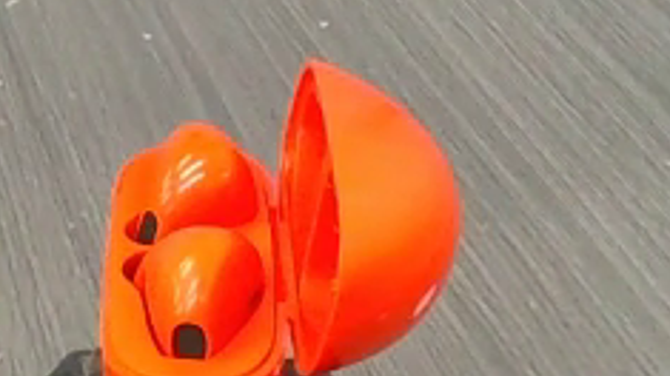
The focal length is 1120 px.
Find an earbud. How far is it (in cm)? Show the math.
Position in the image: (203, 274)
Endpoints: (183, 229), (223, 348)
Apparent size = √((223 - 183)² + (348 - 229)²) = 126 px
Actual size ≈ 1.4 cm
Distance from the camera = focal length · actual size / apparent size = 1120 · 1.4 / 126 = 12.4 cm
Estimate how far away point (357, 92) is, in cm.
12.4
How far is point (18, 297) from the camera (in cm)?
37.3
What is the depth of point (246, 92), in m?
0.435
